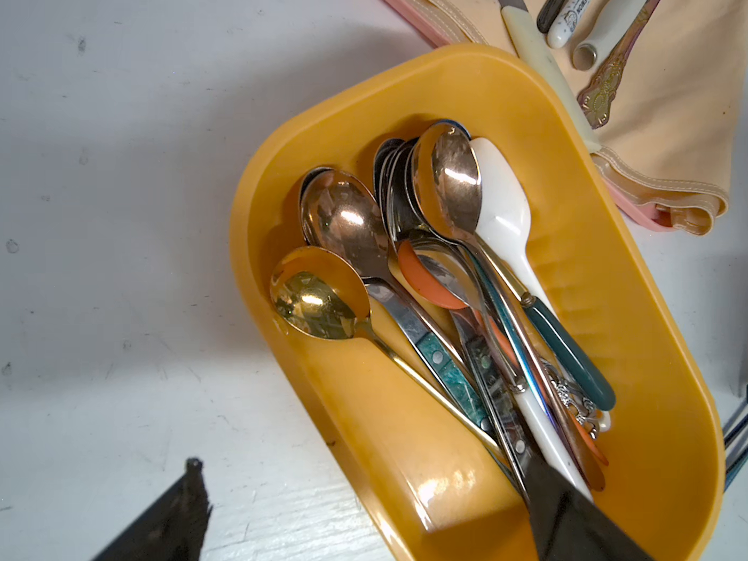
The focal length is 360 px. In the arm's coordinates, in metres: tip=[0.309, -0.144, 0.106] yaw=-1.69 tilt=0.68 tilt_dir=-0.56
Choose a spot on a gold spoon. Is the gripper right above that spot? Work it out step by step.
Gold spoon: pixel (313, 304)
Where the gripper would land: (339, 448)
Error right in the picture ≈ -0.004 m
Error up in the picture ≈ 0.048 m
Picture right, in the arm's axes = (cos(yaw), sin(yaw)) = (cos(-1.69), sin(-1.69)) = (-0.119, -0.993)
Picture up, in the arm's axes = (-sin(yaw), cos(yaw)) = (0.993, -0.119)
Move = error right · picture right + error up · picture up = -0.004 · (-0.119, -0.993) + 0.048 · (0.993, -0.119) = (0.048, -0.002) m
Target = tip + move = (0.309, -0.144) + (0.048, -0.002) = (0.357, -0.146) m
Length of the move = √(0.048² + (-0.002)²) = 0.048 m
Lined up (within 0.02 m)? 0.048 ≥ 0.02, so no
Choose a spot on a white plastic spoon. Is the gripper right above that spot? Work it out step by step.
White plastic spoon: pixel (503, 209)
Where the gripper would land: (339, 448)
Error right in the picture ≈ 0.100 m
Error up in the picture ≈ 0.100 m
Picture right, in the arm's axes = (cos(yaw), sin(yaw)) = (cos(-1.69), sin(-1.69)) = (-0.119, -0.993)
Picture up, in the arm's axes = (-sin(yaw), cos(yaw)) = (0.993, -0.119)
Move = error right · picture right + error up · picture up = 0.100 · (-0.119, -0.993) + 0.100 · (0.993, -0.119) = (0.087, -0.111) m
Target = tip + move = (0.309, -0.144) + (0.087, -0.111) = (0.396, -0.255) m
Length of the move = √(0.087² + (-0.111)²) = 0.141 m
Lined up (within 0.02 m)? 0.141 ≥ 0.02, so no
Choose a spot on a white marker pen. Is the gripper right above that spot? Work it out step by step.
White marker pen: pixel (574, 12)
Where the gripper would land: (339, 448)
Error right in the picture ≈ 0.174 m
Error up in the picture ≈ 0.240 m
Picture right, in the arm's axes = (cos(yaw), sin(yaw)) = (cos(-1.69), sin(-1.69)) = (-0.119, -0.993)
Picture up, in the arm's axes = (-sin(yaw), cos(yaw)) = (0.993, -0.119)
Move = error right · picture right + error up · picture up = 0.174 · (-0.119, -0.993) + 0.240 · (0.993, -0.119) = (0.218, -0.201) m
Target = tip + move = (0.309, -0.144) + (0.218, -0.201) = (0.527, -0.345) m
Length of the move = √(0.218² + (-0.201)²) = 0.297 m
Lined up (within 0.02 m)? 0.297 ≥ 0.02, so no
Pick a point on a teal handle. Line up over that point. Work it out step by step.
Teal handle: pixel (568, 348)
Where the gripper would land: (339, 448)
Error right in the picture ≈ 0.144 m
Error up in the picture ≈ 0.027 m
Picture right, in the arm's axes = (cos(yaw), sin(yaw)) = (cos(-1.69), sin(-1.69)) = (-0.119, -0.993)
Picture up, in the arm's axes = (-sin(yaw), cos(yaw)) = (0.993, -0.119)
Move = error right · picture right + error up · picture up = 0.144 · (-0.119, -0.993) + 0.027 · (0.993, -0.119) = (0.010, -0.146) m
Target = tip + move = (0.309, -0.144) + (0.010, -0.146) = (0.319, -0.290) m
Length of the move = √(0.010² + (-0.146)²) = 0.146 m
Lined up before moving (within 0.02 m)? 0.146 ≥ 0.02, so no
